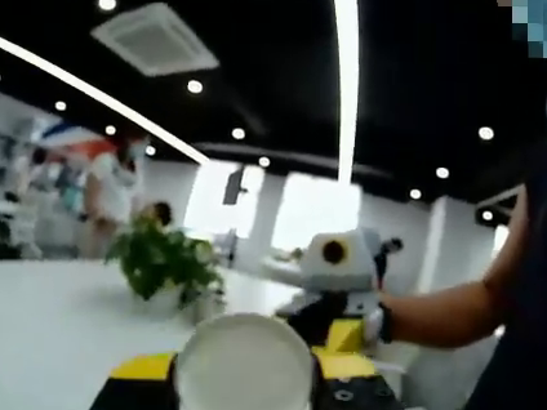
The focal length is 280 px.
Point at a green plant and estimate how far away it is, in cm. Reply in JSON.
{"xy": [159, 258], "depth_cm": 76.6}
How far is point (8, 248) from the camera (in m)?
1.953
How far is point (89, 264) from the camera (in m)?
1.201
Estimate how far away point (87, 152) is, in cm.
491.4
